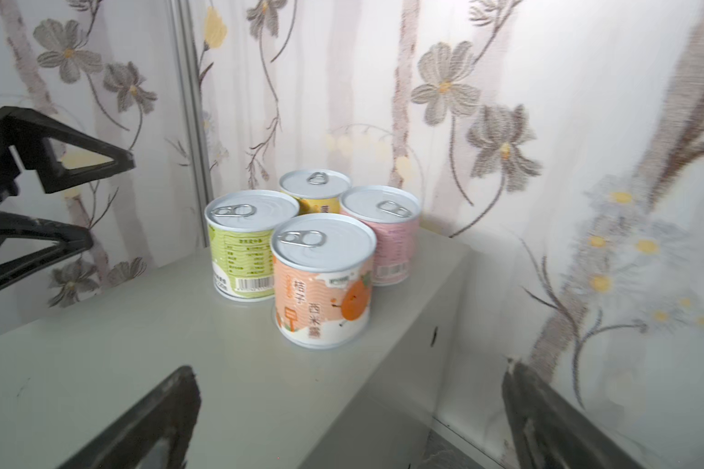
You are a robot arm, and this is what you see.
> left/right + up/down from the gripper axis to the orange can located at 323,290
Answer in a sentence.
The in-plane displacement from the gripper axis to the orange can located at 323,290 amounts to 1.5 cm left and 4.5 cm down.
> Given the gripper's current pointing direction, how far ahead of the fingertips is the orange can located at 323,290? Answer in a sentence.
Projected onto the approach axis, the distance from the fingertips to the orange can located at 323,290 comes to 9.2 cm.
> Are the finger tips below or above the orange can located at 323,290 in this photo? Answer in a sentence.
The finger tips appear below the orange can located at 323,290 in the photo.
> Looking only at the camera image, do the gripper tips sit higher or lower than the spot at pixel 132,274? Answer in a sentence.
In the camera image, the gripper tips appear lower than the spot at pixel 132,274.
